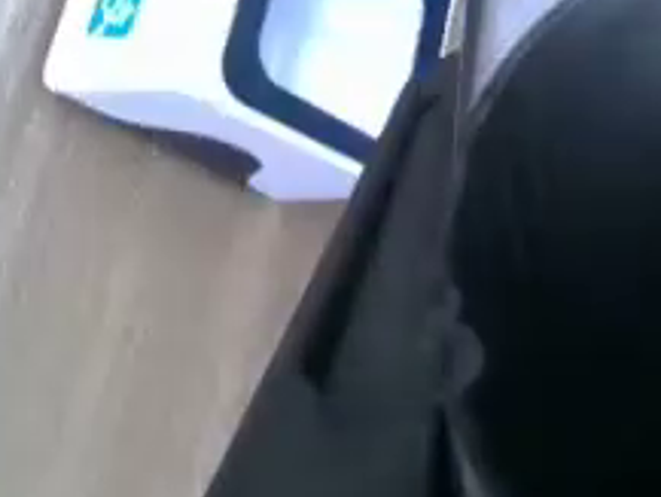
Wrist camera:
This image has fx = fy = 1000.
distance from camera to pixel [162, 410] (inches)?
I'd say 14.4 inches.

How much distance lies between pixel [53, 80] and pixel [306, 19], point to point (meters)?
Around 0.076 meters.

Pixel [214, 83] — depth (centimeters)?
I'd say 29.1 centimeters.

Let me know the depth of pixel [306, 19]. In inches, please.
It's roughly 12.5 inches from the lens.

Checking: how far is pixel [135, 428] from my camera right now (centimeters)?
Looks like 35.7 centimeters.

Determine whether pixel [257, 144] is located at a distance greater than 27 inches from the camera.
no

